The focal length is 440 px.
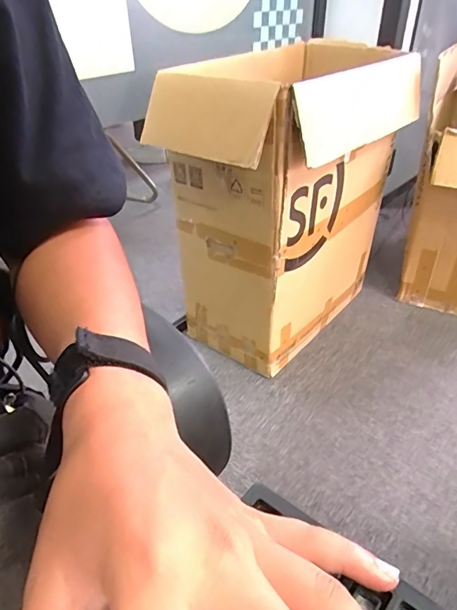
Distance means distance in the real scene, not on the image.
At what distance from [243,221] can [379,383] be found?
1.801 ft

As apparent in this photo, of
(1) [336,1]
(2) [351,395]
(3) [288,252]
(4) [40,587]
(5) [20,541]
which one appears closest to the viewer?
(4) [40,587]

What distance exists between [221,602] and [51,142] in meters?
0.265

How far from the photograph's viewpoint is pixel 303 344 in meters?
1.269

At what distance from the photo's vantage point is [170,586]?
5.48 inches

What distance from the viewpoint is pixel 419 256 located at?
4.328ft

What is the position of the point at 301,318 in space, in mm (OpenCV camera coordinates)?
(205, 39, 1253)

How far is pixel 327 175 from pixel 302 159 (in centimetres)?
17.6

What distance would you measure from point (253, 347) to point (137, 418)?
91.1cm

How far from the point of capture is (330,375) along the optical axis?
1.190 metres

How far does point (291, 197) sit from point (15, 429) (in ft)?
2.243

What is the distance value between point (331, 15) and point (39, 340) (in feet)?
4.727

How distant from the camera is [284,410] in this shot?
1110 mm

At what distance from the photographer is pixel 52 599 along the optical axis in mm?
162

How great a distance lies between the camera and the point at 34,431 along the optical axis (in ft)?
1.093

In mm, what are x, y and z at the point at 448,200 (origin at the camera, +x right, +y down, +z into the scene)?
(583, -277, 1177)

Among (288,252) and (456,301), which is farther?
(456,301)

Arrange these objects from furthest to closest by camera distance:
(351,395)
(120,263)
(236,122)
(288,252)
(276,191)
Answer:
1. (351,395)
2. (288,252)
3. (276,191)
4. (236,122)
5. (120,263)

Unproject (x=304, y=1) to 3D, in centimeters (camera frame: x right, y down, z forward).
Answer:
(21.7, -86.6, 126.5)

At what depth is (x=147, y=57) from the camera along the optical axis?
1209 millimetres

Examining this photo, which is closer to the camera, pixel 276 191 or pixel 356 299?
pixel 276 191

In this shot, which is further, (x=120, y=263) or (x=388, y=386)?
(x=388, y=386)

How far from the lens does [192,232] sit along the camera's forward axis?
105.9 cm
